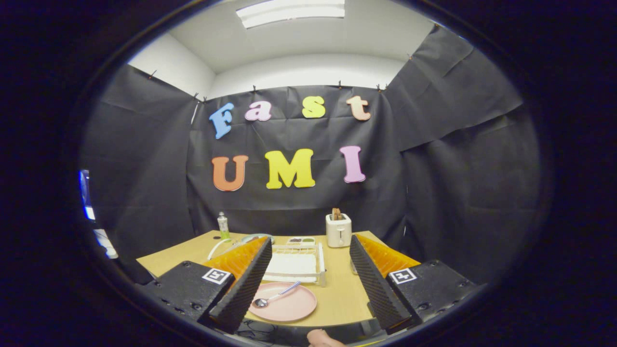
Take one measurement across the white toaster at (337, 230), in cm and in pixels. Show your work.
Real size ≈ 13.1 cm
Edges: (325, 231), (351, 229)
Apparent size = √((351 - 325)² + (231 - 229)²) = 26 px
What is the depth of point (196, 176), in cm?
100.3
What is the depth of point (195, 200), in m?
0.980
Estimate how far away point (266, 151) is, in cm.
111.2
